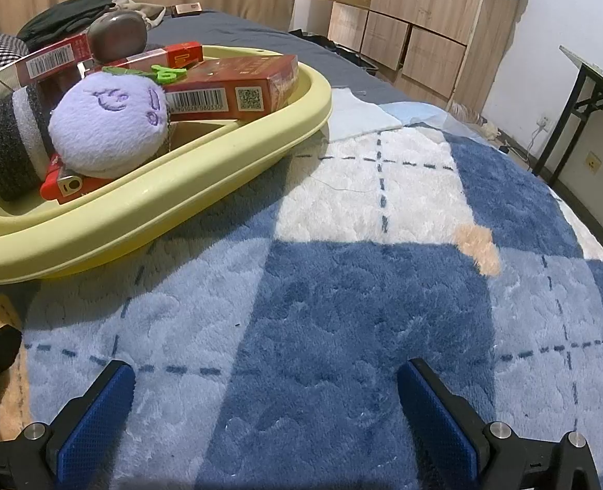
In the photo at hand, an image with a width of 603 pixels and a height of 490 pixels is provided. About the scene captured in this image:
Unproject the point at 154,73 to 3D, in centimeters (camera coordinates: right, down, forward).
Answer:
(-7.5, -9.4, 14.1)

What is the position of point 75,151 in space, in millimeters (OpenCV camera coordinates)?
(-93, -42, 107)

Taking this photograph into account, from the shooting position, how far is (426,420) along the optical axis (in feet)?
0.264

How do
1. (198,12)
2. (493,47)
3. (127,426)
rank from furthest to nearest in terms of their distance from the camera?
1. (493,47)
2. (198,12)
3. (127,426)

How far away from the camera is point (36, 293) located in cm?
10.8

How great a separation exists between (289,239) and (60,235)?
0.294ft

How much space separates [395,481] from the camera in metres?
0.075

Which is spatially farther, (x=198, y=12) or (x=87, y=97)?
(x=198, y=12)

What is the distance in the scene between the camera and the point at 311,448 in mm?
82

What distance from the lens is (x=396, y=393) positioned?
0.095 m

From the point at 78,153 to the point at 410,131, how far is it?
20.6 cm

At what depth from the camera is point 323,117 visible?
15.3 centimetres

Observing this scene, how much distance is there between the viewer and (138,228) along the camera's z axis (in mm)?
98

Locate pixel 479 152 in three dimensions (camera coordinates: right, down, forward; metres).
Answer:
(0.136, -0.072, 0.209)

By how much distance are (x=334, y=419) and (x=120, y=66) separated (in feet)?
0.771

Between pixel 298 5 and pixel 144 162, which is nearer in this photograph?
pixel 144 162

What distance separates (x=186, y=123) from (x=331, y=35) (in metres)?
2.336

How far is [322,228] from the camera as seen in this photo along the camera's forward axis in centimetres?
14.1

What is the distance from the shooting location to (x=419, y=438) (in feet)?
0.275

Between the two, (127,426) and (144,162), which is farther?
(144,162)

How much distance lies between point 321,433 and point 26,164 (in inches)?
7.90

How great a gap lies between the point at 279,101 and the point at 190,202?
0.069m

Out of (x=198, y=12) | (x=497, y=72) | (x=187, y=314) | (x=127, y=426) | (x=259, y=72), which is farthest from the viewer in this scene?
(x=497, y=72)
